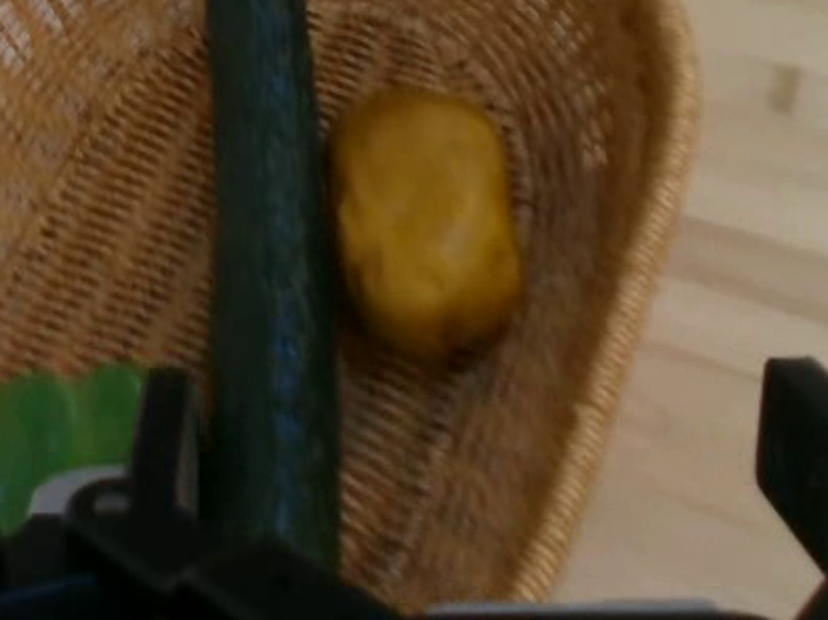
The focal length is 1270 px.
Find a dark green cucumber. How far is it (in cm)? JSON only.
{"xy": [272, 318], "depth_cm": 37.8}
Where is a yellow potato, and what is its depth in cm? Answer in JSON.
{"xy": [427, 240], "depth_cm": 38.0}
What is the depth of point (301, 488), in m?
0.355
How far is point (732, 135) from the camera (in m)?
0.447
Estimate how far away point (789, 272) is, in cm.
41.7
